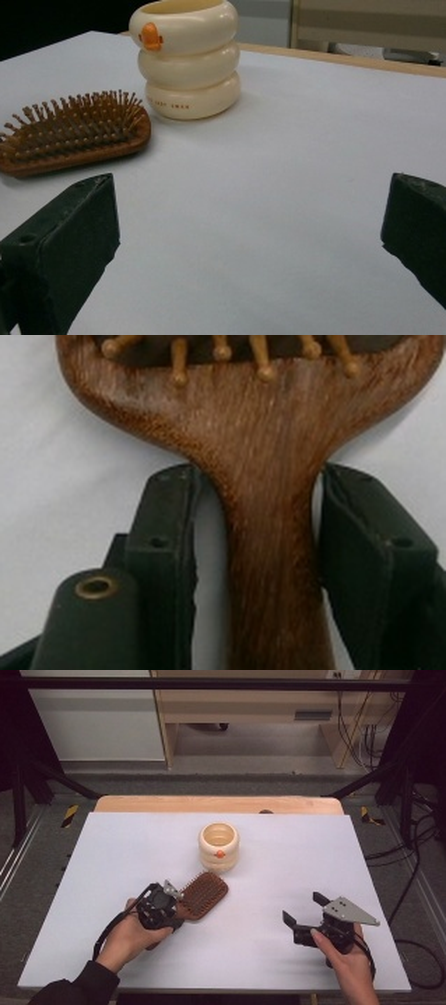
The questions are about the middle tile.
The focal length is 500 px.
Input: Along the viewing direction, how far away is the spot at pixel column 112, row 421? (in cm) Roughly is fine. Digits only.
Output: 9
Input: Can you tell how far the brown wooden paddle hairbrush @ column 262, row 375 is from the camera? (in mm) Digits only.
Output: 87
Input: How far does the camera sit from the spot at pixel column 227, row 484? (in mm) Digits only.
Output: 90
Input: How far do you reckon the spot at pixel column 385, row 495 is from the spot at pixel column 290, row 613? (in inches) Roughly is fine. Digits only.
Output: 1
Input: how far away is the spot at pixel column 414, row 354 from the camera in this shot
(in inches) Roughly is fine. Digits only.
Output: 4
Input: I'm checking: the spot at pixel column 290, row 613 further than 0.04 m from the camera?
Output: Yes
